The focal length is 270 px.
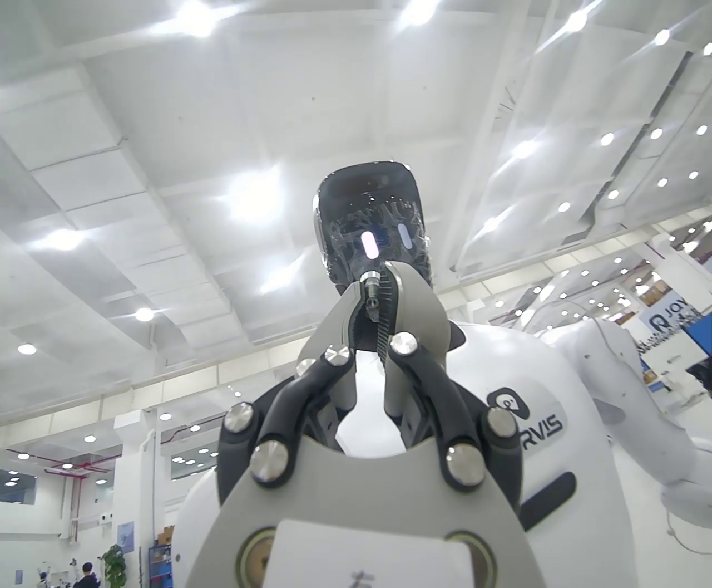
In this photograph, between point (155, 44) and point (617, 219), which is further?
point (617, 219)

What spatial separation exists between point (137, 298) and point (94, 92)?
9.177 feet

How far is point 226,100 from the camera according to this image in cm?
269.5

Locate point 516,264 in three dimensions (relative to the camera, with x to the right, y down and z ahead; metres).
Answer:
(3.063, -0.275, 5.448)

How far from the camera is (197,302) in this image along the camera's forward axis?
407.4 cm

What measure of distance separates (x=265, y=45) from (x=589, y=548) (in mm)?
3558

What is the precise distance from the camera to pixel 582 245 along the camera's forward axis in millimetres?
5476

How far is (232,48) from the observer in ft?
7.948

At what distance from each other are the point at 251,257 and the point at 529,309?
5.885 meters

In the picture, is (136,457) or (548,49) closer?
(548,49)

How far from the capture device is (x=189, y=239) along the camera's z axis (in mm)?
3540

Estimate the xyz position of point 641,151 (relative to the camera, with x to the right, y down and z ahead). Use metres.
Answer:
(4.504, -2.062, 4.165)

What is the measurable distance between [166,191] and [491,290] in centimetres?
555.0

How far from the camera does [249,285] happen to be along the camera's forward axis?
4.223 m

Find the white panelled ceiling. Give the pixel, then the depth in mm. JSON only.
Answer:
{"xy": [139, 140], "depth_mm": 2739}

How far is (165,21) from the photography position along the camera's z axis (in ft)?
7.122

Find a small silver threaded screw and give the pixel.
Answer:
[371, 289]

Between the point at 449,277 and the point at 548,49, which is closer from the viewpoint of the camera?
the point at 548,49

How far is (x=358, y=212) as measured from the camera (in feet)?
1.147
